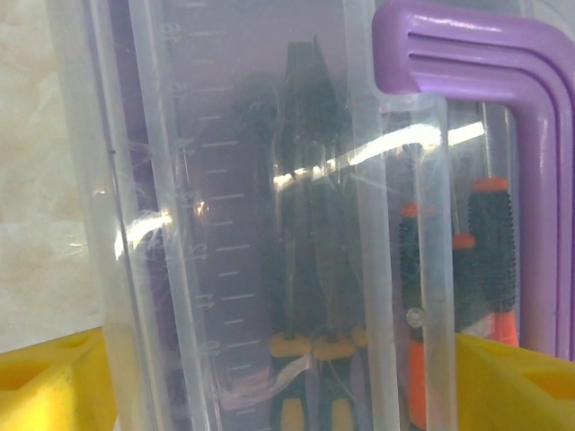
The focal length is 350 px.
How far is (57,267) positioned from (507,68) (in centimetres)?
20.9

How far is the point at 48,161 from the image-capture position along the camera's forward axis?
0.585ft

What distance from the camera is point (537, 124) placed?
82 millimetres

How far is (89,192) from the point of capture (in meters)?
0.181

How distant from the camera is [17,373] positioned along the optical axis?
0.234 ft

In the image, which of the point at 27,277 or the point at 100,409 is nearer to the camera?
the point at 100,409

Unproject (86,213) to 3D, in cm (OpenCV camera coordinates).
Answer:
(-10.2, -0.3, 18.3)

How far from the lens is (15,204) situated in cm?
17.9

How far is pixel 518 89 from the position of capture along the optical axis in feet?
0.265

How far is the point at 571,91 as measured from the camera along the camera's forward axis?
81 millimetres

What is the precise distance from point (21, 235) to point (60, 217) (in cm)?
2.2

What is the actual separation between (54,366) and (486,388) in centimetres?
8.8

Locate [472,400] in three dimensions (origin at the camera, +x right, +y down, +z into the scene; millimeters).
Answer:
(43, 41, 78)

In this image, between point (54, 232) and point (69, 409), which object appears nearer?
point (69, 409)

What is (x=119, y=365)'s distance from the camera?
0.287 feet

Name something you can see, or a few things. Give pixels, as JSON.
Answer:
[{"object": "purple handle", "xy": [539, 180]}]

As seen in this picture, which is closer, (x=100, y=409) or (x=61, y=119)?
(x=100, y=409)

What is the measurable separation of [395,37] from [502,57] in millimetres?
26
